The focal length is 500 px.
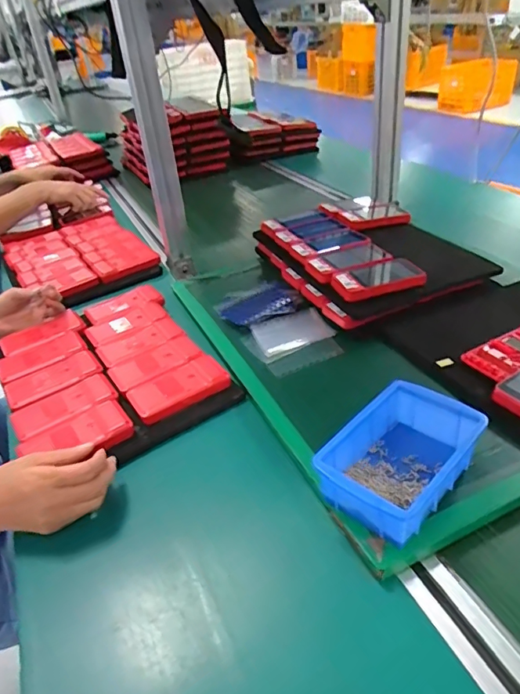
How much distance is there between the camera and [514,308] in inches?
26.68

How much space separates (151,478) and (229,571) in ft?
0.429

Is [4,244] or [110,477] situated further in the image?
[4,244]

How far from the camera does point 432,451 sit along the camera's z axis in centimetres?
48.8

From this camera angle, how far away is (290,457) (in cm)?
56.7

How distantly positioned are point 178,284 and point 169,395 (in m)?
0.322

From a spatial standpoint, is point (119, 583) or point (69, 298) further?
point (69, 298)

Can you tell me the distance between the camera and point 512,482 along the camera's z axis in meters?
0.462

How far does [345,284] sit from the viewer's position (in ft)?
2.266

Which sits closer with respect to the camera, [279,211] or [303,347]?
[303,347]

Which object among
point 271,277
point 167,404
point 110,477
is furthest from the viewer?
point 271,277

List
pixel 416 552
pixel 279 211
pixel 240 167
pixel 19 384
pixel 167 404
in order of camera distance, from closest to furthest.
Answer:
pixel 416 552 < pixel 167 404 < pixel 19 384 < pixel 279 211 < pixel 240 167

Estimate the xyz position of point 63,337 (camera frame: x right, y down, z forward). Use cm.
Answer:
(-30.1, -1.5, 76.4)

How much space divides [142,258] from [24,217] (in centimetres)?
41.1

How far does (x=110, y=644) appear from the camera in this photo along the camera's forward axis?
0.490 m

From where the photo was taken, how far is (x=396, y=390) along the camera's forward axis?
0.509 metres

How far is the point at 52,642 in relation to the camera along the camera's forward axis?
478 mm

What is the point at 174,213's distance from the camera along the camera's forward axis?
872 millimetres

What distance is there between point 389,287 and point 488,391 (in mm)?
212

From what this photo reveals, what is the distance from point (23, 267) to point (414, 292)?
0.739m

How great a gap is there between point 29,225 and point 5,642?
0.900 meters

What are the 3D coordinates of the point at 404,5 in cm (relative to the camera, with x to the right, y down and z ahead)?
(25.3, -59.9, 87.5)

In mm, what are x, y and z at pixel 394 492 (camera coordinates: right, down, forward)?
(123, 133, 457)
